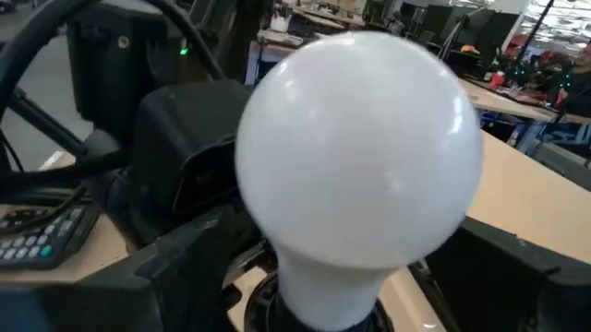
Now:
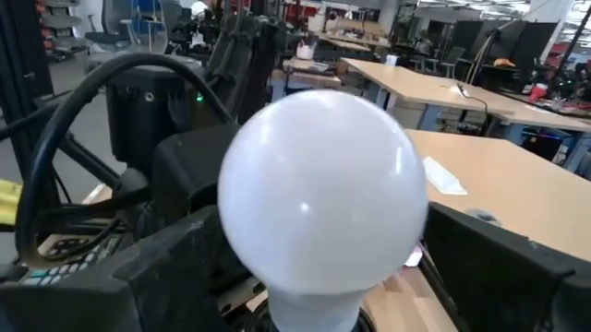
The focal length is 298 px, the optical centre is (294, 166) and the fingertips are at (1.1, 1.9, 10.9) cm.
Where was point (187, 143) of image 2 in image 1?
[182, 97]
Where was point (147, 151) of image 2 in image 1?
[120, 110]
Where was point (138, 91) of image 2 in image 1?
[110, 34]
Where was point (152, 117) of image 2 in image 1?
[127, 69]
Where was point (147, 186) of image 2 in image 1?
[119, 150]
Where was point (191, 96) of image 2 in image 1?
[175, 47]
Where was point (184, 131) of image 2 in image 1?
[176, 83]
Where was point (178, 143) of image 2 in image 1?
[170, 96]
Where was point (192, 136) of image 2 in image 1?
[187, 90]
